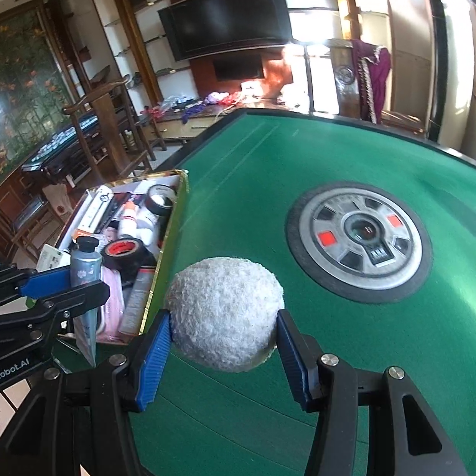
Side to side, the width of the fuzzy off-white ball is about 50 mm.
